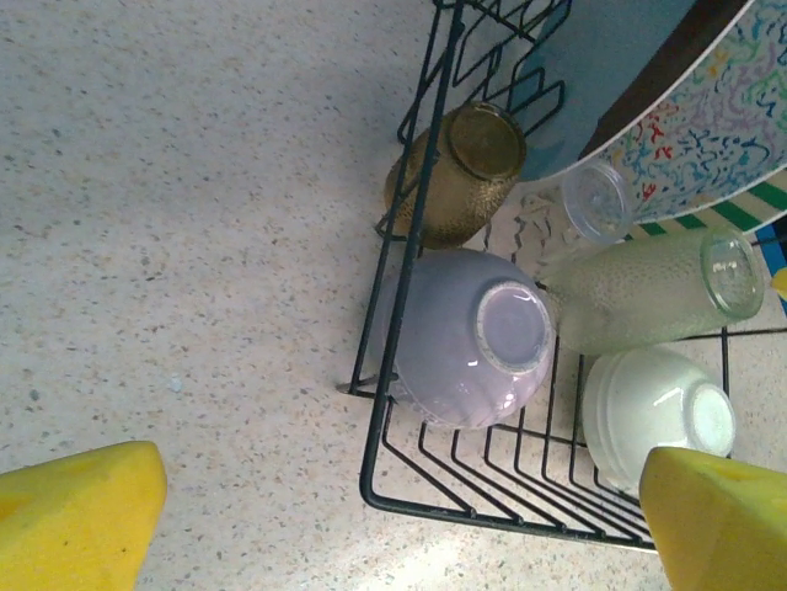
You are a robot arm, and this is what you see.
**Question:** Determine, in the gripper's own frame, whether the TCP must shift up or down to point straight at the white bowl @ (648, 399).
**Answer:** Down

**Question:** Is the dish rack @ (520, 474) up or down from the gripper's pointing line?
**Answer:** Down

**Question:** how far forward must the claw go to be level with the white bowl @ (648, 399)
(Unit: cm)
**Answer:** 19.8 cm

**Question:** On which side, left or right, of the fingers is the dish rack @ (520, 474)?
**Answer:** Right

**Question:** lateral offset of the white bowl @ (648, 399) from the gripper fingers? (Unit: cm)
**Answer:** Right: 17.3 cm

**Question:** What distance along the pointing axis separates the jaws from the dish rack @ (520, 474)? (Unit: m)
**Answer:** 0.186 m

